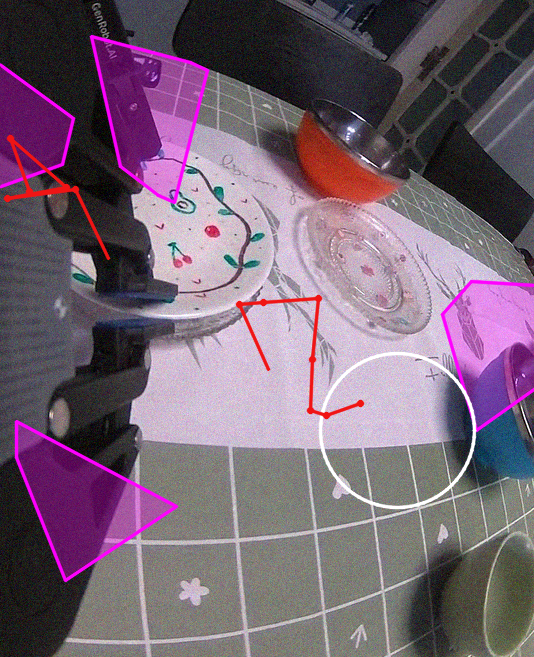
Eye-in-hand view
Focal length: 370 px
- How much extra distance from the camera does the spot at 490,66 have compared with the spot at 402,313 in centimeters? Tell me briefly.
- Just about 81.5cm.
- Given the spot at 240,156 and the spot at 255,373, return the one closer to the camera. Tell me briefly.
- the spot at 255,373
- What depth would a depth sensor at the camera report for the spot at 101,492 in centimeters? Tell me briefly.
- The depth is 7.0cm.
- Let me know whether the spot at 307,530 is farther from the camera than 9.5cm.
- yes
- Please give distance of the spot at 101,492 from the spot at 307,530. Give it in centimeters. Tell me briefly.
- About 14.5cm apart.
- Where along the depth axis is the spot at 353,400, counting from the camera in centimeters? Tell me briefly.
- 24.6cm from the camera.
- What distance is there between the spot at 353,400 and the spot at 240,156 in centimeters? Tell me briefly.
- The distance is about 24.1cm.
